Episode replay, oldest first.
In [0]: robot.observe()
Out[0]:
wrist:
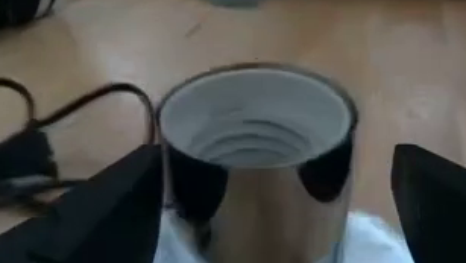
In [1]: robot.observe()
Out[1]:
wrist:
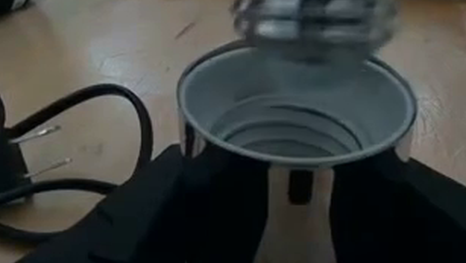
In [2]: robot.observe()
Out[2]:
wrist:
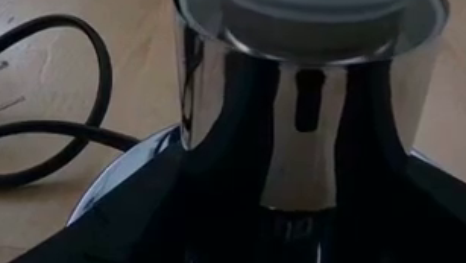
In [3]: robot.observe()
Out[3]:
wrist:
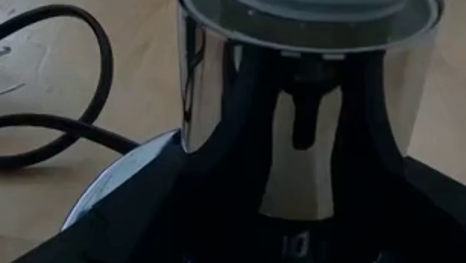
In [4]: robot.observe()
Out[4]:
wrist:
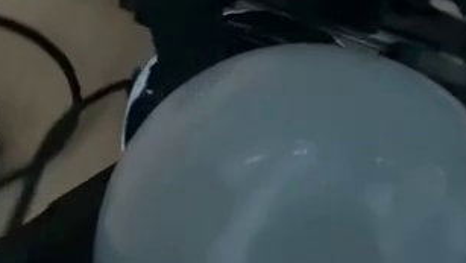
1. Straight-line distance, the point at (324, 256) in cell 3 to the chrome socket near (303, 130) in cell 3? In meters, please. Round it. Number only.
0.03
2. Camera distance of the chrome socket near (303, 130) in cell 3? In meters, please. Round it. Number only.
0.08
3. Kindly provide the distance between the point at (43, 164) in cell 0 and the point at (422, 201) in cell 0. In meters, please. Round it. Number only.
0.18
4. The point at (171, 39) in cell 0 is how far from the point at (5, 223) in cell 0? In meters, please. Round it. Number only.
0.19
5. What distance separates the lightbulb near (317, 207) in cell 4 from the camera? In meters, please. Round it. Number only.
0.06
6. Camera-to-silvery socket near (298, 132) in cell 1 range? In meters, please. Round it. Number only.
0.09
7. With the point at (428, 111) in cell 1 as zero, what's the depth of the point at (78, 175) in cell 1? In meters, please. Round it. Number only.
-0.03
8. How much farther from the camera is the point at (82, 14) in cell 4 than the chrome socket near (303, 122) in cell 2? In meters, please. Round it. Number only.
0.13
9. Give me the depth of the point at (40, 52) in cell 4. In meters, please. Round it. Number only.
0.20
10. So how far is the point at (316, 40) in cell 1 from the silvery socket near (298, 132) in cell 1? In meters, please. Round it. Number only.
0.02
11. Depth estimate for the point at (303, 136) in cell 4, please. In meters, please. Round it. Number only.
0.06
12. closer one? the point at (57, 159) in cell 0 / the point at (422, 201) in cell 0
point at (422, 201) in cell 0
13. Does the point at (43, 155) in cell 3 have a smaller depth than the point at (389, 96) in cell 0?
yes
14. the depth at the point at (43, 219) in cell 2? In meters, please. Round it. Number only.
0.15
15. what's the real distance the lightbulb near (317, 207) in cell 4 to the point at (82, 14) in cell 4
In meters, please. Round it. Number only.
0.16
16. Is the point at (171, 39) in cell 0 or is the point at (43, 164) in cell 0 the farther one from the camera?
point at (171, 39) in cell 0
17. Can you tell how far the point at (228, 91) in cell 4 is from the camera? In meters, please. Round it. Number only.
0.07
